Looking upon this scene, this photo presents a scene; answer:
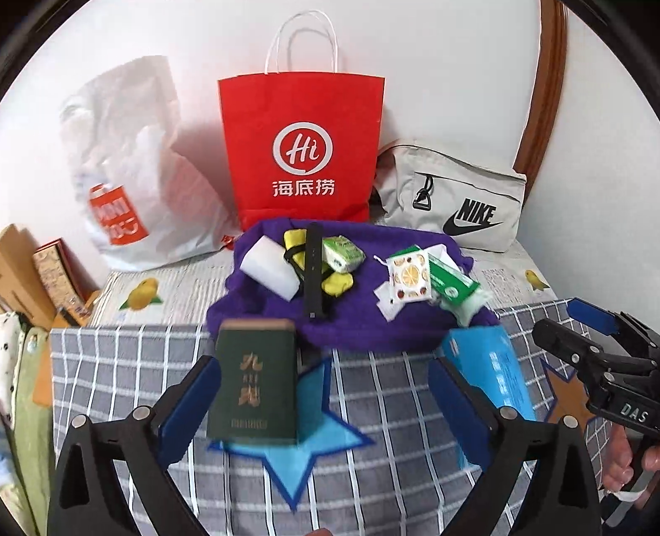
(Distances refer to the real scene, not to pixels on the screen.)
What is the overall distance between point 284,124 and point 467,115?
42.9cm

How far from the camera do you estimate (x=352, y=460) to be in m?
0.203

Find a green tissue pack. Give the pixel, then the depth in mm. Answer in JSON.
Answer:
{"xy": [344, 255], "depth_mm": 330}

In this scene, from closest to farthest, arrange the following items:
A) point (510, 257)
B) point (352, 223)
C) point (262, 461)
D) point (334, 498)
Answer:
point (334, 498), point (262, 461), point (352, 223), point (510, 257)

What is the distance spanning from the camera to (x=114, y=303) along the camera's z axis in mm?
309

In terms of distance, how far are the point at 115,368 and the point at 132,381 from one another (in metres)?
0.038

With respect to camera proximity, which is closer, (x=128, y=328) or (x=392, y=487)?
(x=392, y=487)

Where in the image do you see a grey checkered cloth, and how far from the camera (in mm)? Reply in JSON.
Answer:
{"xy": [392, 414], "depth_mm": 241}

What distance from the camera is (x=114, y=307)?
303mm

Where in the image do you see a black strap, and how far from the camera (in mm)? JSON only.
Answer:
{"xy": [314, 272], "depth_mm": 307}

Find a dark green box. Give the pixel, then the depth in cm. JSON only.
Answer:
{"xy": [255, 380], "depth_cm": 20.1}

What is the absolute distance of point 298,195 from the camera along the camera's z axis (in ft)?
1.309

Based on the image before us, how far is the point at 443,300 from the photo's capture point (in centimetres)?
33.6

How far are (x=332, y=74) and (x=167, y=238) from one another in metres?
0.326

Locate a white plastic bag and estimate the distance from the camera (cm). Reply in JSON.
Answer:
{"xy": [132, 171], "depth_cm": 23.1}

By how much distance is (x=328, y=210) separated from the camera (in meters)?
0.426

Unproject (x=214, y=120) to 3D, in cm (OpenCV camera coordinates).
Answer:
(-20.7, -27.3, 37.8)

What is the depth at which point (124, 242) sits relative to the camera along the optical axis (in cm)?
29.0

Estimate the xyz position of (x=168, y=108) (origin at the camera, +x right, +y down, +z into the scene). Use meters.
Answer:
(-0.202, -0.209, 0.232)

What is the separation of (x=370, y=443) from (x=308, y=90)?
430mm

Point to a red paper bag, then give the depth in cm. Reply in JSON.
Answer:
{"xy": [301, 151], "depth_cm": 34.6}

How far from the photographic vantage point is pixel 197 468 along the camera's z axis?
0.563 feet

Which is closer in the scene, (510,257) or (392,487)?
(392,487)
